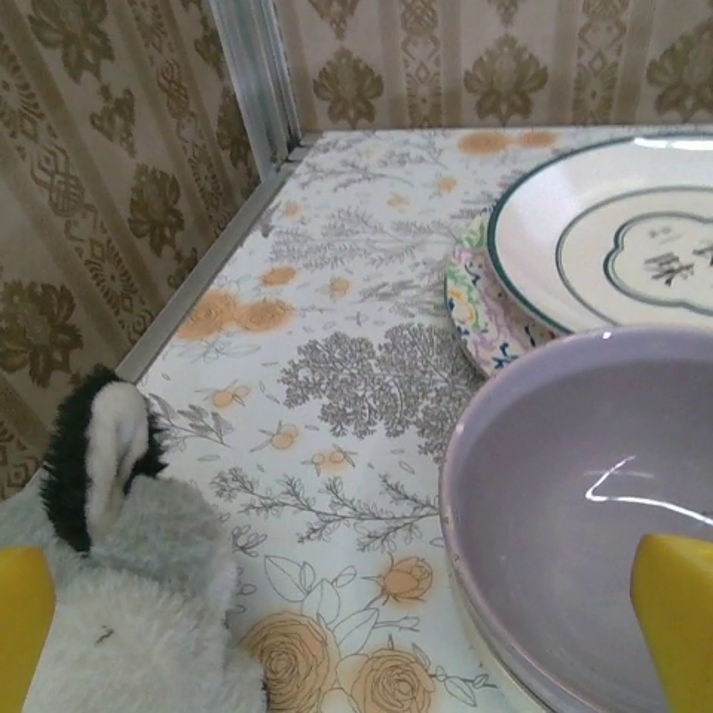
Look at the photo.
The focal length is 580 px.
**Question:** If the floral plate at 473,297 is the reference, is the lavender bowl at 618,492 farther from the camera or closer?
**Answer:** closer

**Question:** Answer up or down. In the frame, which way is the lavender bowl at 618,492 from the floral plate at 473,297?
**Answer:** down

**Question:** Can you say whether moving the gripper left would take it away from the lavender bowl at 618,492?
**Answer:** yes

